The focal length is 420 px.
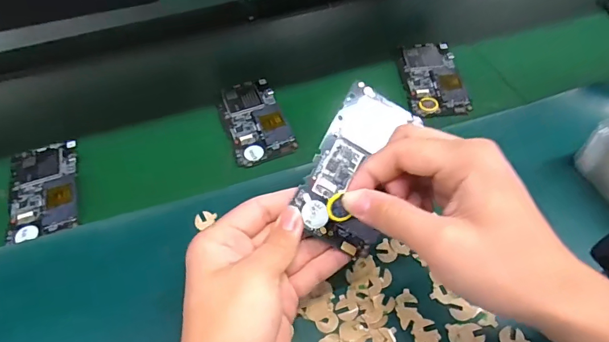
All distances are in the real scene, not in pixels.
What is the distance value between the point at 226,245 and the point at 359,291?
131 millimetres

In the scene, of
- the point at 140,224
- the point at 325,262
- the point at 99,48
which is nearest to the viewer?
the point at 325,262

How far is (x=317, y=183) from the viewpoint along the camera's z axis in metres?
0.301

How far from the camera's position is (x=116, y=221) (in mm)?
385

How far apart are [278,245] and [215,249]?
0.039 m

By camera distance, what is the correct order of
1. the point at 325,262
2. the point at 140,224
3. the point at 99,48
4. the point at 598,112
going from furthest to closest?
1. the point at 99,48
2. the point at 598,112
3. the point at 140,224
4. the point at 325,262

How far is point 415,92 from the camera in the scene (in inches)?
18.85

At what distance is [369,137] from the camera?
1.047 feet

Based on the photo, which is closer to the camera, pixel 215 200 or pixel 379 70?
pixel 215 200

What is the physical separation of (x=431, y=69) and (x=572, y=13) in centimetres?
58.4

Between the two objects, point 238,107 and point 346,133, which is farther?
point 238,107

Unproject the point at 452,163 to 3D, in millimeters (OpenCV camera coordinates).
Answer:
(81, -4, 229)

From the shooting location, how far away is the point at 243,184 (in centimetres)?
41.3

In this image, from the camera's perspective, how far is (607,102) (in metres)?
0.436

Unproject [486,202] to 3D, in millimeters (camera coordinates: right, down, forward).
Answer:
(94, 16, 218)

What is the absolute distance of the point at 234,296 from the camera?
23.0 cm

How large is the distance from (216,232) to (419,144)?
0.134 meters

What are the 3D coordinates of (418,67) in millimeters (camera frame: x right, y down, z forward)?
(136, -124, 504)

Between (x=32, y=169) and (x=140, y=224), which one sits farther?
(x=32, y=169)

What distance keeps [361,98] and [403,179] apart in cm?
8.8

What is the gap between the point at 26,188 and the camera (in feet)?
1.393

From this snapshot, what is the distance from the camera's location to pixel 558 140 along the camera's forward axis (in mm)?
433

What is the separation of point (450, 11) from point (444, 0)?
0.030m
